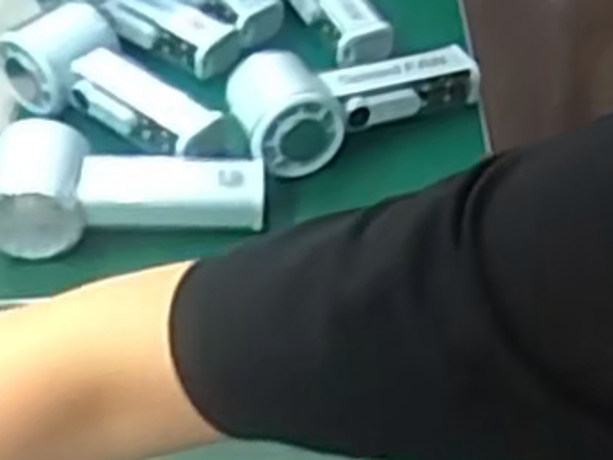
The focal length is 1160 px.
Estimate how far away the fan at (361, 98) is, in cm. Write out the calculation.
Opposite edges: (224, 99), (480, 91)
Real size ≈ 15.4 cm
Size in the image = sqrt((480 - 224)^2 + (99 - 91)^2) = 256 px
Distance = focal length * real size / size in the image = 1160 * 15.4 / 256 = 69.8 cm
